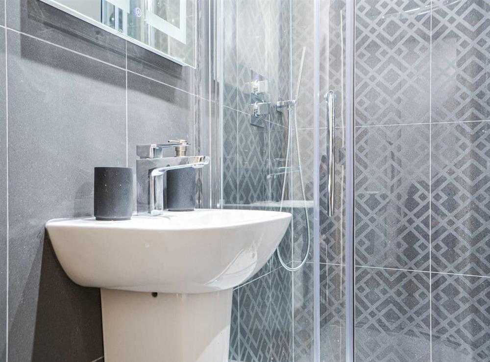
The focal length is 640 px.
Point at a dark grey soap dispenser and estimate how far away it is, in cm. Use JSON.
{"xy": [181, 184], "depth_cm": 163.8}
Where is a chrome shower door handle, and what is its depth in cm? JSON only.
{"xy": [330, 147], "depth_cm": 165.4}
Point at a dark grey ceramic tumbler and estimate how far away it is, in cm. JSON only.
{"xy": [112, 193], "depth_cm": 139.6}
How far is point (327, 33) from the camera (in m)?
1.66
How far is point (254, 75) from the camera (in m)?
1.77
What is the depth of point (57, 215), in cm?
137.3
